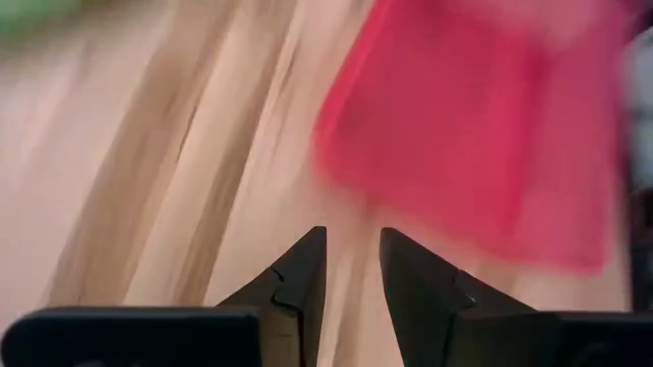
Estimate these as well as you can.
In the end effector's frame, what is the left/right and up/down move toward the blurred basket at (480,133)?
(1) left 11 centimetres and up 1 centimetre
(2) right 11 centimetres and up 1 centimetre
2

